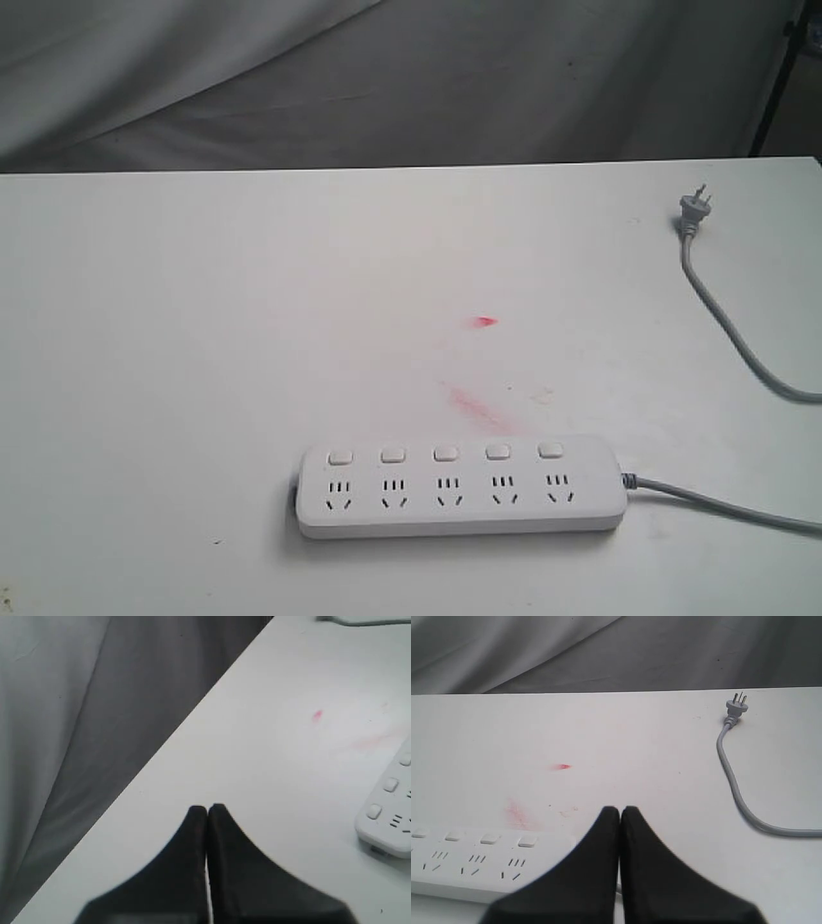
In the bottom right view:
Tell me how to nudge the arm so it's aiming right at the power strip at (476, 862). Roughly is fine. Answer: 5 inches left; 5 inches down
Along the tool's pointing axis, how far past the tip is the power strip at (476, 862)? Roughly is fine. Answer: Approximately 6 inches
